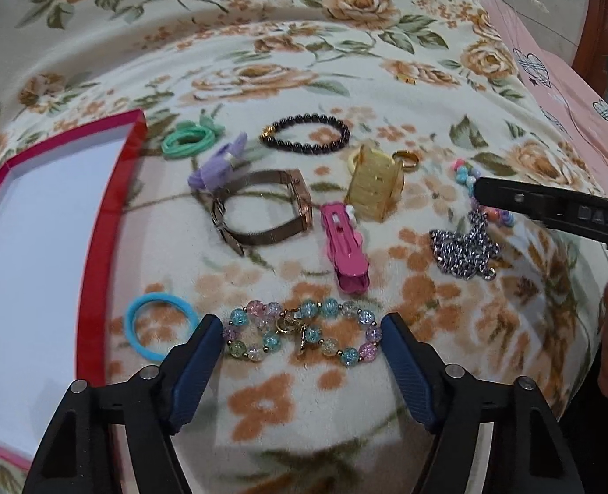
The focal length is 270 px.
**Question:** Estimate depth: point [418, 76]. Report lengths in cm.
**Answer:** 32.3 cm

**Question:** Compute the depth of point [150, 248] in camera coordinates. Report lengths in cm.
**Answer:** 14.2 cm

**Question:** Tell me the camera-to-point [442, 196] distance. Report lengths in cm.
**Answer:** 17.3 cm

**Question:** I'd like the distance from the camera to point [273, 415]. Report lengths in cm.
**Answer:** 9.3 cm

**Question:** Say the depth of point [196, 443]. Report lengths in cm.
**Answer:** 8.4 cm

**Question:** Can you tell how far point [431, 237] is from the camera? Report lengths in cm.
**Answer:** 15.0 cm

